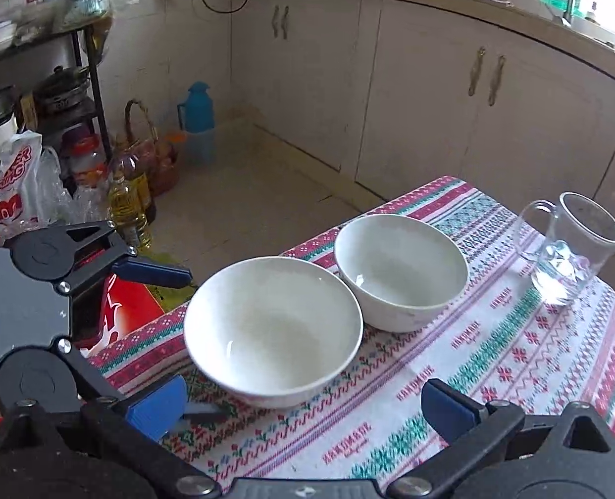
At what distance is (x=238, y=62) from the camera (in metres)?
1.56

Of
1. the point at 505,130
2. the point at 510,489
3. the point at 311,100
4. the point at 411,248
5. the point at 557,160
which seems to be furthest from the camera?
the point at 311,100

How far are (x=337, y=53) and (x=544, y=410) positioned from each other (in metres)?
1.21

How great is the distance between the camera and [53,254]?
17.9cm

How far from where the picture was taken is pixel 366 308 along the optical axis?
0.855 feet

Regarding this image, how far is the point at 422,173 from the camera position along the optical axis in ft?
3.59

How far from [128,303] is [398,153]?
0.94 m

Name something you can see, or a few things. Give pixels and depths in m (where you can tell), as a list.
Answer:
- table (564, 350): 0.276 m
- glass mug (570, 250)

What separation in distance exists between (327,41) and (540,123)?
754mm

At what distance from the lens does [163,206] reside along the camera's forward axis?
1.34 metres

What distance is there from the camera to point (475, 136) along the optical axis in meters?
0.90

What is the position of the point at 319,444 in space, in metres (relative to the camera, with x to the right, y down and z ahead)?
(0.008, 0.124, 0.212)

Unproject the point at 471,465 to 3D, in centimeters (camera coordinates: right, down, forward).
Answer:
(3.3, 4.2, 5.9)

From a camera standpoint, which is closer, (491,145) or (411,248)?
(411,248)

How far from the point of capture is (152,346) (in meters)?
0.26

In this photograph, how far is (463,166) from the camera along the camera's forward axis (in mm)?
966

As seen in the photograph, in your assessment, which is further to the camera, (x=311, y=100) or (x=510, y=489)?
(x=311, y=100)

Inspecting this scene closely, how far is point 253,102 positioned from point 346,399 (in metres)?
1.61
